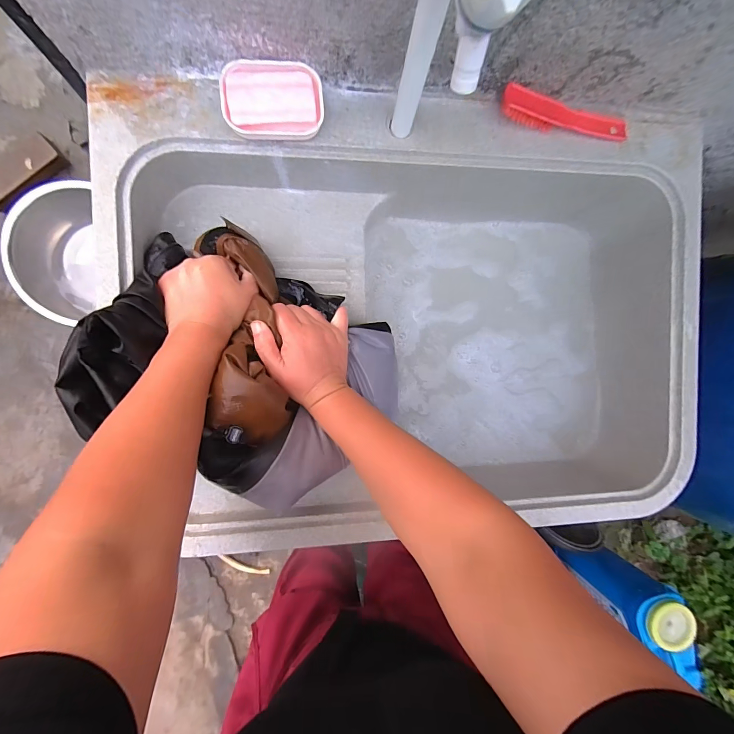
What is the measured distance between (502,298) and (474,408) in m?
0.20

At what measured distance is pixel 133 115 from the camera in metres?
0.38

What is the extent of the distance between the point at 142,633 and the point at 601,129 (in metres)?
0.70

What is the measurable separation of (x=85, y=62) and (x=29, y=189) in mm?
1113

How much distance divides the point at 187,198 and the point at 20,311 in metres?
1.25

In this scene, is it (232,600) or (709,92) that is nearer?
(709,92)

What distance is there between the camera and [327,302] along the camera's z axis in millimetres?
436

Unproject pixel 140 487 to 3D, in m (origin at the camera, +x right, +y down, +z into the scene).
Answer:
(-0.167, 0.089, 0.249)

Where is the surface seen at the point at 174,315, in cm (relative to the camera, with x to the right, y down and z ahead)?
(-21.4, -5.8, 37.5)

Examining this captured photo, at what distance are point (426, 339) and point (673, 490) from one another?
1.364 feet

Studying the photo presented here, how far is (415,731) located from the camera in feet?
0.70

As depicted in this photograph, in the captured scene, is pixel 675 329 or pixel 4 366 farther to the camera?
pixel 4 366

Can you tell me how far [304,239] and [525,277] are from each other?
1.306 ft

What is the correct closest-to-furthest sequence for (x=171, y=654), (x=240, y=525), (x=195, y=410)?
(x=195, y=410)
(x=240, y=525)
(x=171, y=654)

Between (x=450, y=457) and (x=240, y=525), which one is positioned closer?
(x=240, y=525)

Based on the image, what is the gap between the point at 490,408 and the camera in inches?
23.32

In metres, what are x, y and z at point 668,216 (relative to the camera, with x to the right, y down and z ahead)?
(0.433, -0.216, 0.485)

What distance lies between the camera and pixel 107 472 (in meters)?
0.23

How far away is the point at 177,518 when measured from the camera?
0.27 metres

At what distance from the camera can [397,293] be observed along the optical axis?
0.58 m

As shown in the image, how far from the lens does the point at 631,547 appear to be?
53.69 inches

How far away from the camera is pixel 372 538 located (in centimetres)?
43.6

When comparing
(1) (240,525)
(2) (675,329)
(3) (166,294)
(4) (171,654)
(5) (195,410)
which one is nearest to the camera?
(5) (195,410)
